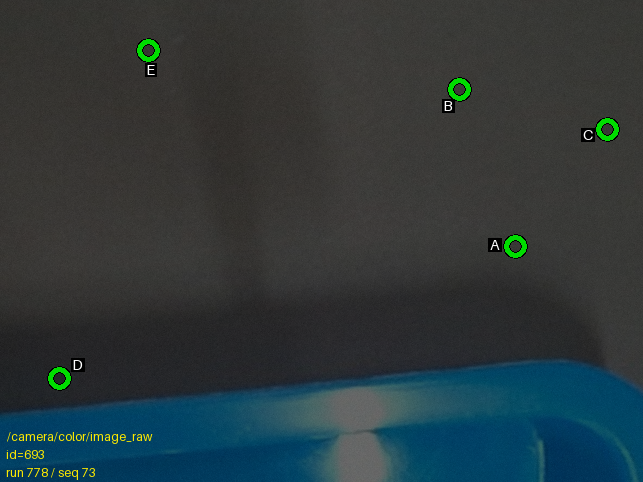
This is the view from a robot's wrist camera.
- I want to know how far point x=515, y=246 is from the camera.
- 9.3 in
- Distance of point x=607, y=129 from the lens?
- 9.2 in
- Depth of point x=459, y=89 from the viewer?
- 8.8 in
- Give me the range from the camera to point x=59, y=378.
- 8.8 in
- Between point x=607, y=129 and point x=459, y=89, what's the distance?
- 1.6 in
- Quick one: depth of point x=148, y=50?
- 8.2 in
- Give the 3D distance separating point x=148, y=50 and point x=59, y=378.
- 3.6 in
